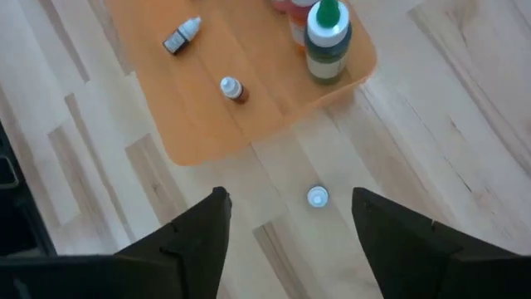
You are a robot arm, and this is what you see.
**Question:** Is the Euclidean distance from the gripper fingertips to the tiny white-capped bottle located at 183,34 at most 20 centimetres?
**Answer:** No.

**Question:** In the frame, is the translucent orange tray located at 241,48 right or left of the jaws?
**Answer:** Left.

**Question:** Is a 40 centimetres forward movement of the gripper going to overshoot the translucent orange tray located at 241,48 with the fingertips?
**Answer:** Yes.

